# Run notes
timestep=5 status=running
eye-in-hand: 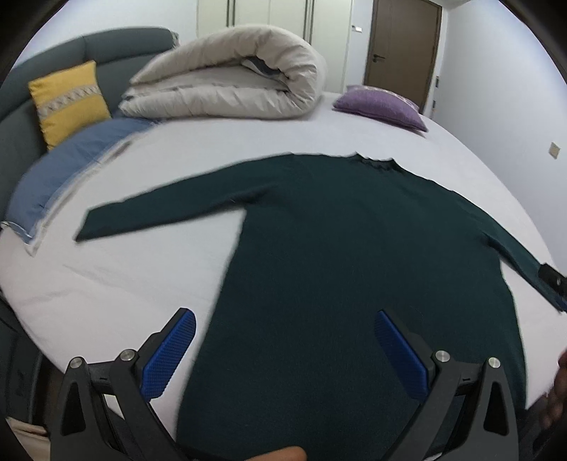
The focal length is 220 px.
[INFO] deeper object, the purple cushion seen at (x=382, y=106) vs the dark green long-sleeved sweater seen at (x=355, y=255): purple cushion
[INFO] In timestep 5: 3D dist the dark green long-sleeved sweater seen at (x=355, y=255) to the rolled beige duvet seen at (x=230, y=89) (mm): 712
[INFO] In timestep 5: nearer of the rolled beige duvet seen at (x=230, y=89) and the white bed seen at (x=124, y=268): white bed
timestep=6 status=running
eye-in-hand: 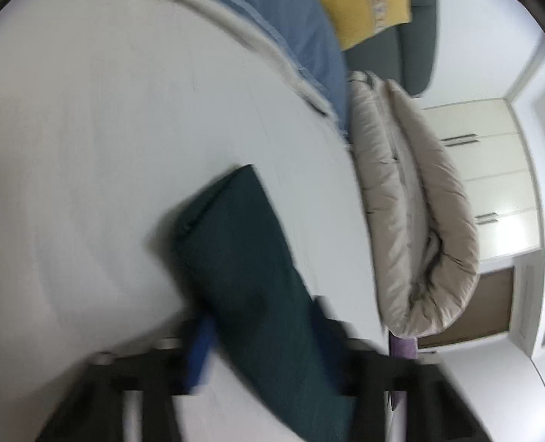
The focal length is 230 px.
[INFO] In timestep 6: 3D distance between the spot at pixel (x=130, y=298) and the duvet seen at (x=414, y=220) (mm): 719
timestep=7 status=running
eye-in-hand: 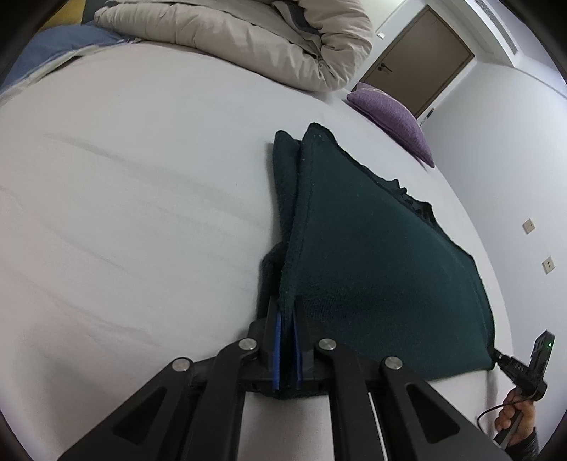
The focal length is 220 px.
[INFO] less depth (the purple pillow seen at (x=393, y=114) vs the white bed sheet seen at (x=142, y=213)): white bed sheet
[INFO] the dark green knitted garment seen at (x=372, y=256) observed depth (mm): 162
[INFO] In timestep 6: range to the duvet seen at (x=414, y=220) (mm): 604
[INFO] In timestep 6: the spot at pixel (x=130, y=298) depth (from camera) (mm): 72
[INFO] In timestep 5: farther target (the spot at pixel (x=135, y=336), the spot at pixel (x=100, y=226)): spot at pixel (x=100, y=226)
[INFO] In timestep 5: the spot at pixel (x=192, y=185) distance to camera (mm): 355
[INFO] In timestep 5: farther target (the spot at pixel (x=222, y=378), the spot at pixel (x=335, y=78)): spot at pixel (x=335, y=78)
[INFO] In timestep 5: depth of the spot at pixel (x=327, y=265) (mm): 251
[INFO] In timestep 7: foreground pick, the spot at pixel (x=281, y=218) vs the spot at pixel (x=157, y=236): spot at pixel (x=157, y=236)
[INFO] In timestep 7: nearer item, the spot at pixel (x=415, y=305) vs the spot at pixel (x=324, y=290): spot at pixel (x=324, y=290)
